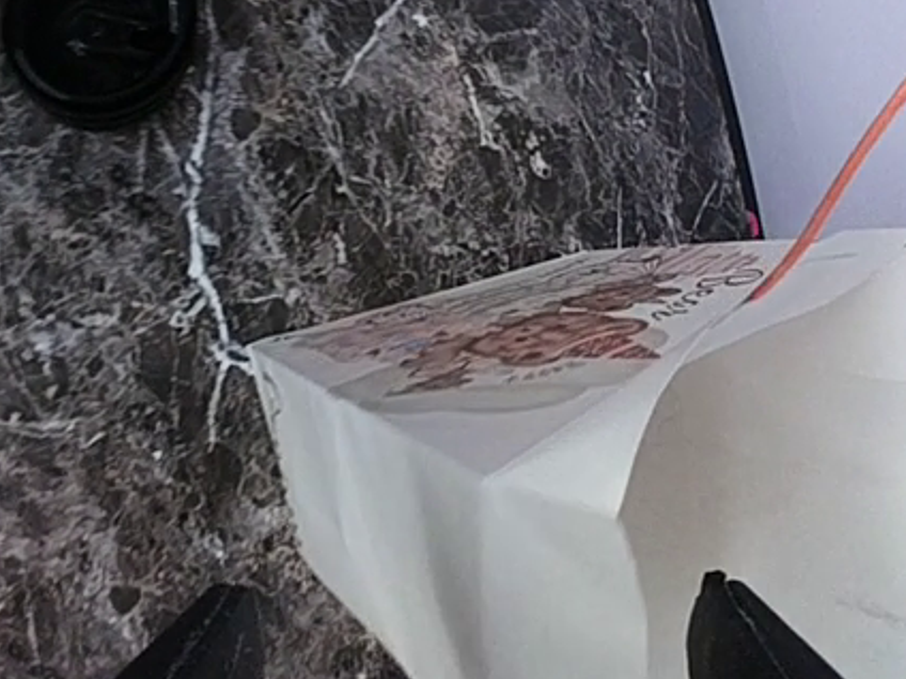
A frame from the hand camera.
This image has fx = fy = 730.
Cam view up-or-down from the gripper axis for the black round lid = Up
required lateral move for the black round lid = Left
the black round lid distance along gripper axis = 10 in
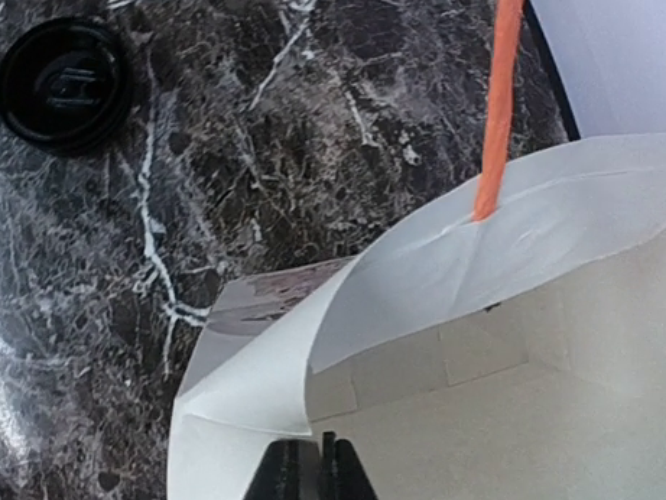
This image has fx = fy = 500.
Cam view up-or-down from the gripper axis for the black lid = Up
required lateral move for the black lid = Left
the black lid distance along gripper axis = 9 in
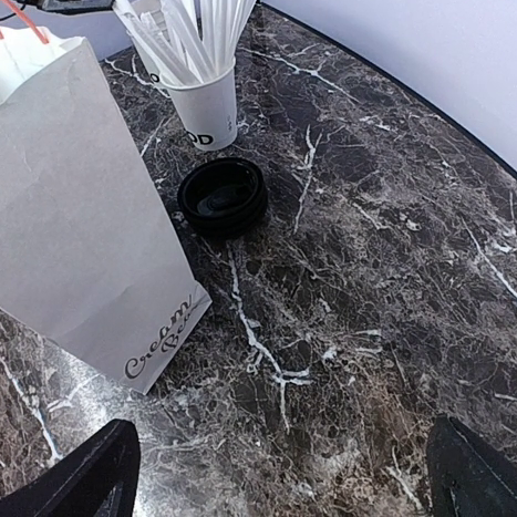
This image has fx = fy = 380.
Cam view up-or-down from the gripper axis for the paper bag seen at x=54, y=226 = Up
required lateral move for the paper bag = Left
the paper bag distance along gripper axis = 4 in
